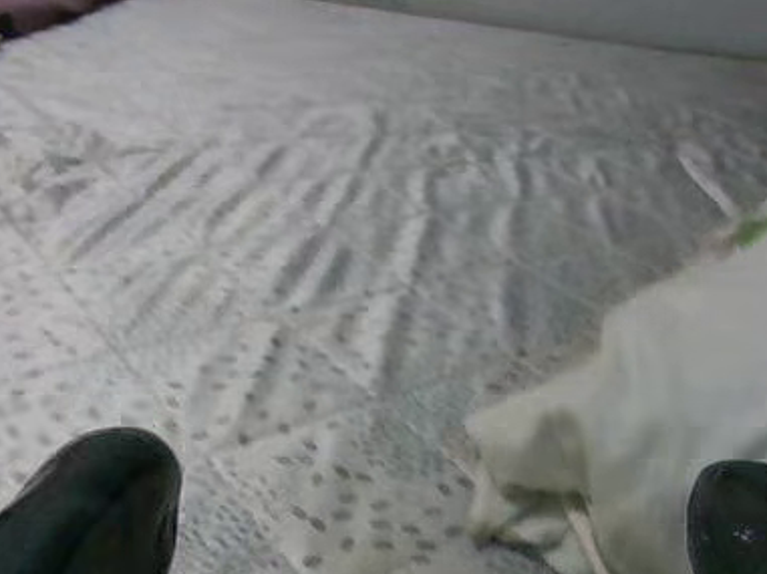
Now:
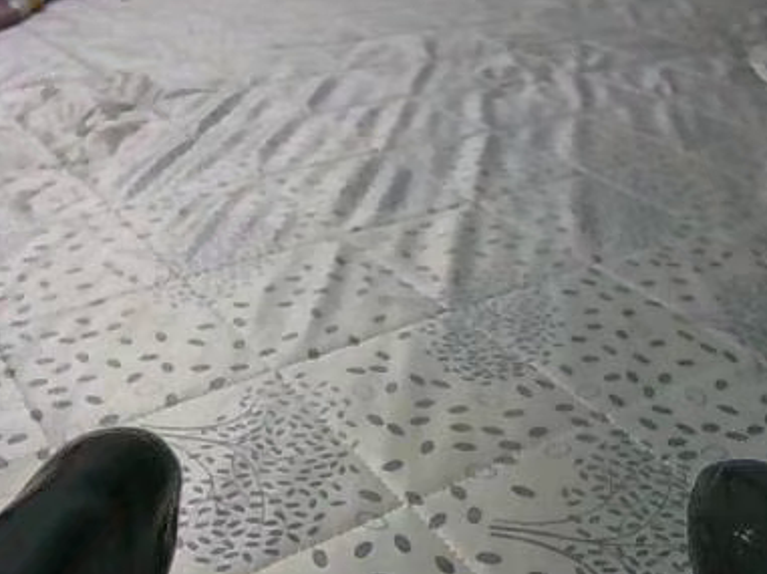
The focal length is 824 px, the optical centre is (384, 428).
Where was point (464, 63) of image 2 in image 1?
[411, 139]
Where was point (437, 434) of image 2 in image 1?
[358, 530]
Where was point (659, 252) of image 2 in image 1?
[579, 349]
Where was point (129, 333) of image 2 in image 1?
[63, 408]
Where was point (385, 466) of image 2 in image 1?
[305, 562]
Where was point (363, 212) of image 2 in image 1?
[302, 291]
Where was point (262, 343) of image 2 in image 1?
[195, 426]
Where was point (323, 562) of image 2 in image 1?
out of view
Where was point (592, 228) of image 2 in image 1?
[520, 321]
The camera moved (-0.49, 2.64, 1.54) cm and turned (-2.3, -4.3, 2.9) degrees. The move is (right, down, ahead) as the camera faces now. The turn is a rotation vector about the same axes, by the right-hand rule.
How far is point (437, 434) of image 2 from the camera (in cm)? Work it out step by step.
Match in image 1: (358, 530)
Lens distortion: small
Without the rotation = (358, 530) rotated by (2.3, 4.3, -2.9) degrees = (424, 496)
Parallax in y = 496 - 434 = 62 px
Pixels from centre = 496 - 428 = 68 px
Depth = (focal length * move down - pixels from centre * move ahead) / parallax = (824 * 2.64 - 68 * 1.54) / 62 = (2175.36 - 104.72) / 62 = 2070.64 / 62 = 33.4 cm
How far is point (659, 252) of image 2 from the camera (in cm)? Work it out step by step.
Match in image 1: (579, 349)
Lens distortion: small
Without the rotation = (579, 349) rotated by (2.3, 4.3, -2.9) degrees = (641, 302)
Parallax in y = 302 - 252 = 50 px
Pixels from centre = 302 - 428 = -126 px
Depth = (focal length * move down - pixels from centre * move ahead) / parallax = (824 * 2.64 - (-126) * 1.54) / 50 = (2175.36 - (-194.04)) / 50 = 2369.4 / 50 = 47.4 cm
